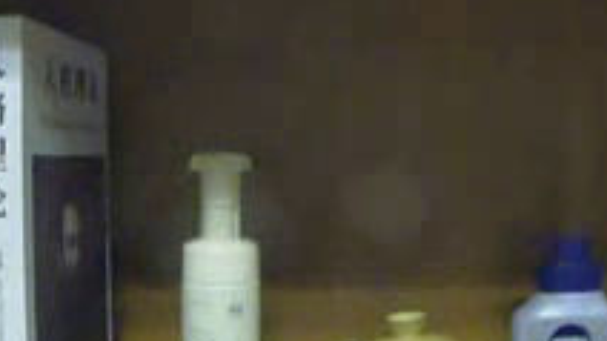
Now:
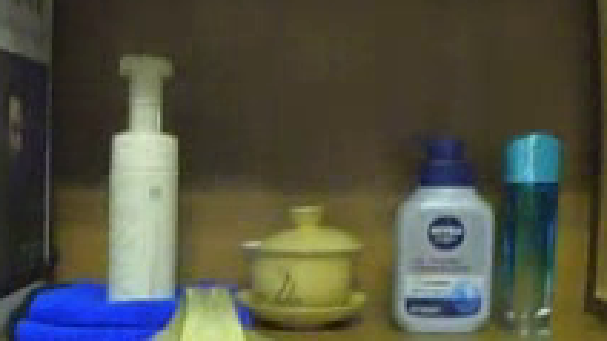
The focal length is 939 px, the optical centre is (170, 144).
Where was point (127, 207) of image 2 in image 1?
[202, 328]
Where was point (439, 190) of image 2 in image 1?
[561, 296]
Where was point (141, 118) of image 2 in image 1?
[216, 223]
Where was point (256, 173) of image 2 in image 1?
[348, 271]
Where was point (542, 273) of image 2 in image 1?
out of view
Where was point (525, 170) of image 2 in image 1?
out of view
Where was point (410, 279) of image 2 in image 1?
out of view
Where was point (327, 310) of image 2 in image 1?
out of view
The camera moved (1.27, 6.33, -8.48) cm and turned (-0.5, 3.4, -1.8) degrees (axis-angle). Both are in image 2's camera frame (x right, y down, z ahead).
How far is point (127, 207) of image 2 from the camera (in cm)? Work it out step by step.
Same point in image 1: (202, 328)
Lens distortion: too large to triangulate
Depth ≈ 58.5 cm
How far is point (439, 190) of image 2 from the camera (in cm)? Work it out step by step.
Same point in image 1: (561, 296)
Lens distortion: too large to triangulate
Depth ≈ 56.6 cm
